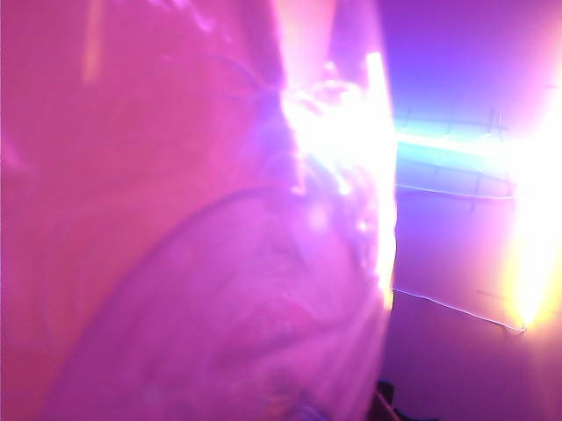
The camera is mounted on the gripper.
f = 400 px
the camera and pixel (x=486, y=226) more than 2 metres apart? No
From this vantage point, how far off is pixel (x=422, y=38) (m)? 1.66
Tell me if pixel (x=495, y=338) is nearer to the camera than 3 metres. Yes
How far does the camera sit from pixel (x=460, y=99) (m)? 1.62
I'd like the distance from the camera to pixel (x=485, y=401). Answer in m. 1.60
Let me know the depth of pixel (x=440, y=133). Answer in m. 1.65
Estimate how far pixel (x=440, y=133) lies from pixel (x=495, y=338) in the physical scene. Answer in m. 0.85
